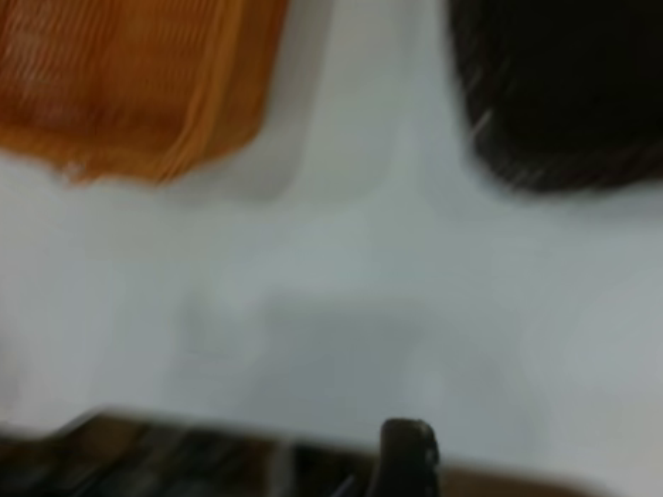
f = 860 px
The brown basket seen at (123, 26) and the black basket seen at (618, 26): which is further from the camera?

The brown basket lies farther out.

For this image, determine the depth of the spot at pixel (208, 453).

It's roughly 20.6 inches from the lens.

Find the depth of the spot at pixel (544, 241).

That's 17.0 inches.

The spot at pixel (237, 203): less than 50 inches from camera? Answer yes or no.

yes

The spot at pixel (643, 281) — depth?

I'd say 16.0 inches.

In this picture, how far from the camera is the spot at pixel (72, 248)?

About 23.4 inches from the camera.

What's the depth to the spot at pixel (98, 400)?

Roughly 22.5 inches.

